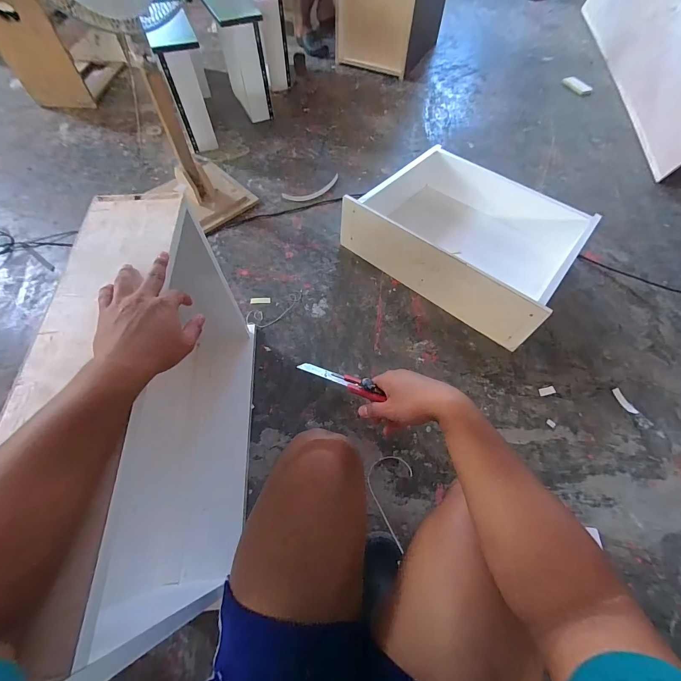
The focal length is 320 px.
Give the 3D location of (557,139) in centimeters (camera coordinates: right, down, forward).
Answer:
(104.8, -97.3, 153.9)

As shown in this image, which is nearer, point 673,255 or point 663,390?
point 663,390

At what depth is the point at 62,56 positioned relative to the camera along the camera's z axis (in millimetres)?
1402

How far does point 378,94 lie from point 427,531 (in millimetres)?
1947

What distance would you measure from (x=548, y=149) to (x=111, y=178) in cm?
193.8

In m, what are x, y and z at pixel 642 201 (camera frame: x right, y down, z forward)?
(1.273, -0.586, 1.343)

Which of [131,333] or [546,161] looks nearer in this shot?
[131,333]

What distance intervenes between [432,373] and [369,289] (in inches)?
13.30

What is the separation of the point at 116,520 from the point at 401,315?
846 millimetres

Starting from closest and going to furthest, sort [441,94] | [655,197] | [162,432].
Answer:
[162,432], [655,197], [441,94]

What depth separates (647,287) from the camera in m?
1.069

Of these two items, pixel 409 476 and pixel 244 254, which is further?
pixel 244 254

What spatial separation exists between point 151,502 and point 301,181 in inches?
47.63

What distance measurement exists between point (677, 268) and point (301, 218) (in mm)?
1421

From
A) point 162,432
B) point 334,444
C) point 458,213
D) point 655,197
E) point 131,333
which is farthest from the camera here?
point 655,197

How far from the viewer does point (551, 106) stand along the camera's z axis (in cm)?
171.1

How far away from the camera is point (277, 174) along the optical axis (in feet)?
4.372

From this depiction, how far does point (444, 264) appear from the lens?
923 millimetres

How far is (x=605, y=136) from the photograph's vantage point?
1.578m

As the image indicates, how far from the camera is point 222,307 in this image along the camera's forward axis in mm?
755

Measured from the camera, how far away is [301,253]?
113.2 cm

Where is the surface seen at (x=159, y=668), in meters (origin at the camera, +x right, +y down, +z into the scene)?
(-0.346, 0.625, 0.613)

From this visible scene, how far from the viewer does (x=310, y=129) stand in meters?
1.483
